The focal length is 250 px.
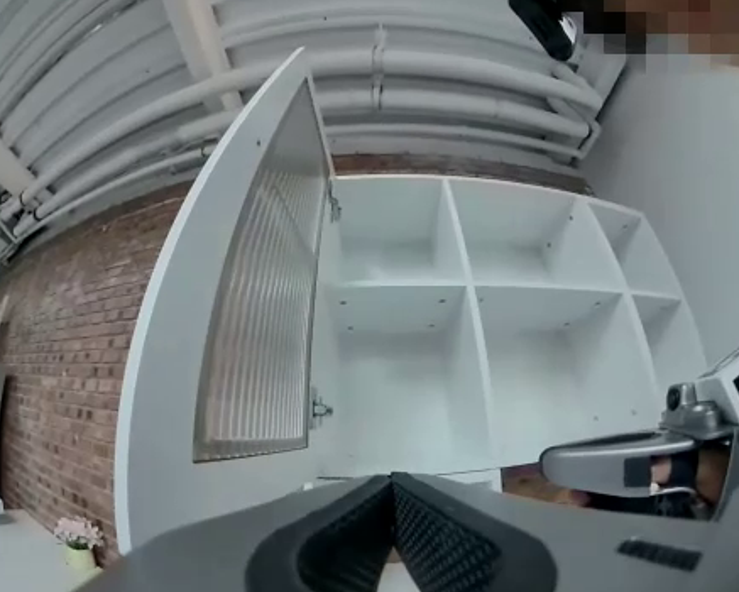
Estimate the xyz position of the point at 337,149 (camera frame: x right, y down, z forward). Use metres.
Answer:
(-0.159, -0.723, 1.205)

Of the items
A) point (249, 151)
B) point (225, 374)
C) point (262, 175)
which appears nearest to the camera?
point (225, 374)

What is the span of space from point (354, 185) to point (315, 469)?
2.001ft

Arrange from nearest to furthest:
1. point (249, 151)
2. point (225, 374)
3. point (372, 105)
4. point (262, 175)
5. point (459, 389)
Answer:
point (225, 374), point (249, 151), point (262, 175), point (459, 389), point (372, 105)

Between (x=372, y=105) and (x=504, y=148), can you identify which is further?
(x=504, y=148)

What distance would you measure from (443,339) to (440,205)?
342mm

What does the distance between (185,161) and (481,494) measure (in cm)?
158.3

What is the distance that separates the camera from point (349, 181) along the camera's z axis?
2.014 feet

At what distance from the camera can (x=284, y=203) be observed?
1.004 feet

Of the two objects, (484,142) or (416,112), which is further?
(484,142)

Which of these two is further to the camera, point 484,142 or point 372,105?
point 484,142

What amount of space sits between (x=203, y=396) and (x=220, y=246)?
0.347 feet

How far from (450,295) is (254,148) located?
1.300 ft

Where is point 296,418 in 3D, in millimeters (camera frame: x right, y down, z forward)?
(-89, 145, 278)

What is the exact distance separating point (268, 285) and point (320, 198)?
28.5cm

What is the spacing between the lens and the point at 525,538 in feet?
0.133

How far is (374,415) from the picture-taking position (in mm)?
554

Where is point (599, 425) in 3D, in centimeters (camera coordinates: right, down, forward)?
(57.9, 30.2, 44.7)

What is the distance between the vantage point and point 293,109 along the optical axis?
1.090ft

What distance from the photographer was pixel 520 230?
72.5 cm

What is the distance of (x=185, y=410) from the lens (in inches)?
4.68

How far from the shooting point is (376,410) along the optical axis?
0.560m

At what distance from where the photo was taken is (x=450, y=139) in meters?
1.200
